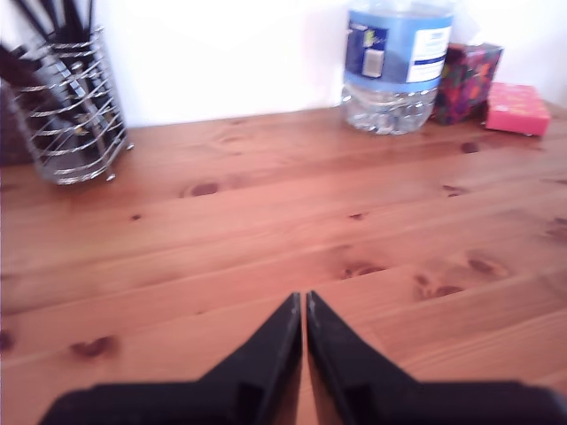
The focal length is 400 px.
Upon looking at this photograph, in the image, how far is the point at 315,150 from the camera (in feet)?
1.974

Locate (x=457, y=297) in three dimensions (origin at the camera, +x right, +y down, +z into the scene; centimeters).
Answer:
(15.7, 7.4, 36.7)

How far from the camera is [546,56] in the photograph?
829mm

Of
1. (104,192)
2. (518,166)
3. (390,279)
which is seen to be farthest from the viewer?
(518,166)

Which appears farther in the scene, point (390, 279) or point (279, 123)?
point (279, 123)

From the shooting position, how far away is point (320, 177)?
0.536 meters

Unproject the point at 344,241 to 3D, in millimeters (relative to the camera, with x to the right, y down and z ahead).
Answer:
(62, 27, 429)

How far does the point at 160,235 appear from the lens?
1.404ft

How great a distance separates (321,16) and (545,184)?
0.412 meters

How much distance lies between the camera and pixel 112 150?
541 millimetres

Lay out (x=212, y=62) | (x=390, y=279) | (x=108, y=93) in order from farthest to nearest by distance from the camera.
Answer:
(x=212, y=62) > (x=108, y=93) > (x=390, y=279)

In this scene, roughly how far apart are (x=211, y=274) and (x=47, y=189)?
26.3 centimetres

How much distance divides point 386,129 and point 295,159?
171 millimetres

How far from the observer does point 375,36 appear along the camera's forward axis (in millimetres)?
559

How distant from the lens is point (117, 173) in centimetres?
53.0

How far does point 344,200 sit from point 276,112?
28.7 cm

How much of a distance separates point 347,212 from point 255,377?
1.327 feet

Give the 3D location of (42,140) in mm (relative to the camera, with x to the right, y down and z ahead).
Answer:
(-295, -92, 487)

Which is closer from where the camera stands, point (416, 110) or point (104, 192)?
point (104, 192)

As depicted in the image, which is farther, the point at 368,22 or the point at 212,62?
the point at 212,62

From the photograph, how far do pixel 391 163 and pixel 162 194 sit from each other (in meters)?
0.316

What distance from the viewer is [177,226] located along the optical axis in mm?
443

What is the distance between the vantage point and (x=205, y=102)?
65.6cm
